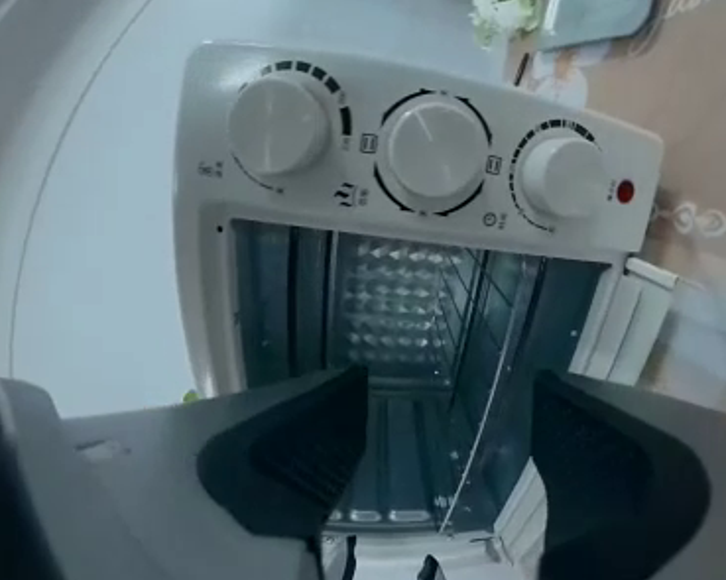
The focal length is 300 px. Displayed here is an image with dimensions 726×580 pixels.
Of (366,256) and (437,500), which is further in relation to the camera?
(366,256)

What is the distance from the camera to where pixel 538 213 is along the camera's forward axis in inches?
4.60

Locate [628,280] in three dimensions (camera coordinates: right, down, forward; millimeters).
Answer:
(147, 1, 125)

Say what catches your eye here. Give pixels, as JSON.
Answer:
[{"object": "rack wire", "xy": [486, 392]}]

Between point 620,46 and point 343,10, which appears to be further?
point 343,10

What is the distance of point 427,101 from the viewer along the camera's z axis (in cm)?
10.2

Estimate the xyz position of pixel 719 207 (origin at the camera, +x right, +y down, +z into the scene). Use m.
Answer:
(0.177, -0.033, 0.077)

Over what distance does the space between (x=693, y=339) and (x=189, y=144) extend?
268 millimetres

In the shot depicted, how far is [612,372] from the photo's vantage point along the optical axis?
0.139 metres

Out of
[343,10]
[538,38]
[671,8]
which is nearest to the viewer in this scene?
[671,8]

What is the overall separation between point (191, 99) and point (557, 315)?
259 millimetres

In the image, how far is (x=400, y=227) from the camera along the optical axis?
12.7 cm

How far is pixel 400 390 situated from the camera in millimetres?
467

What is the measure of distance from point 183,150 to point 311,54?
70 millimetres

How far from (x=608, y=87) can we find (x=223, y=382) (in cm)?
35.3

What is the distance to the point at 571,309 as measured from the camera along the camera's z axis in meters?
0.182

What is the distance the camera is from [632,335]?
0.124 meters

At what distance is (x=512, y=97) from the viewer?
0.097m
